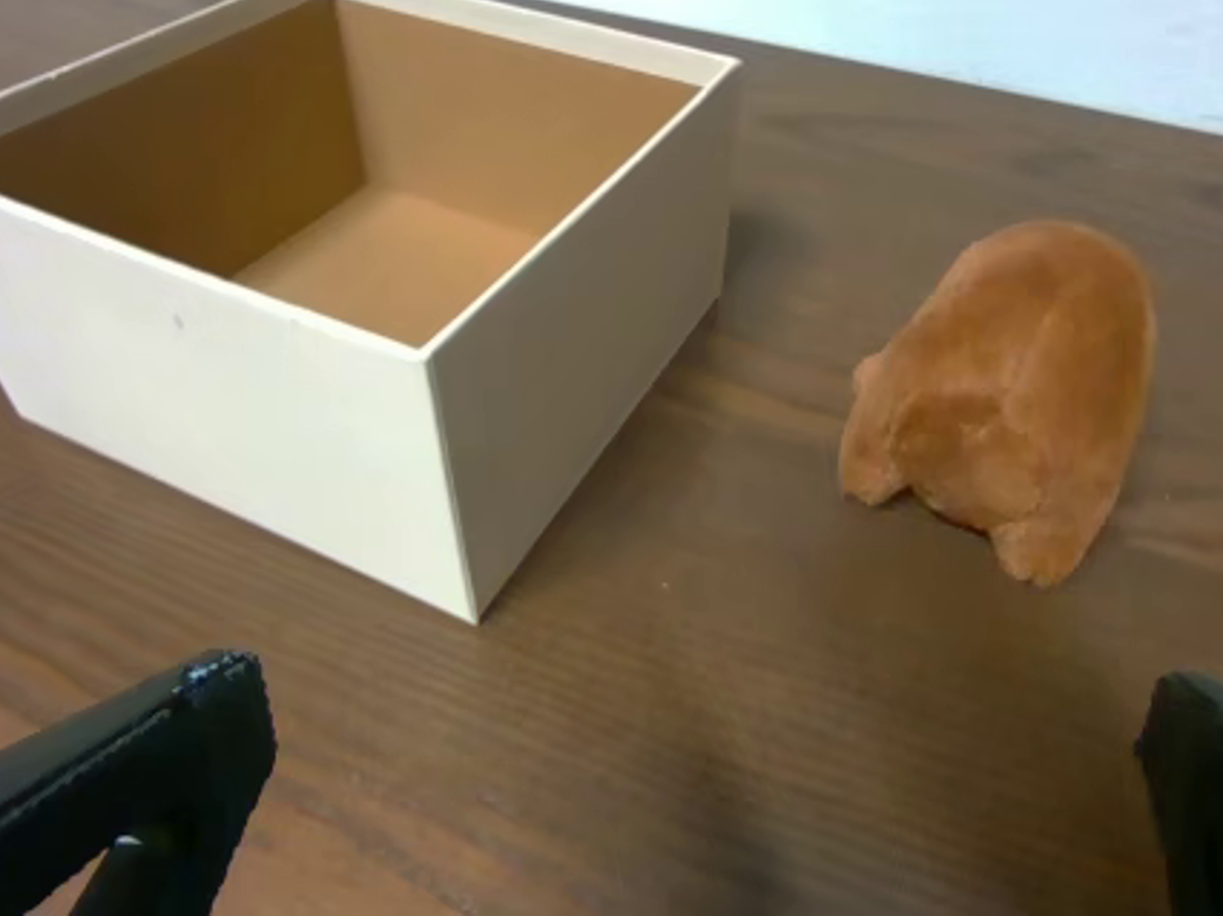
* **the plush at (997, 414) depth:** 26.5 cm
* **the plush at (997, 414) - width:** 7.6 cm
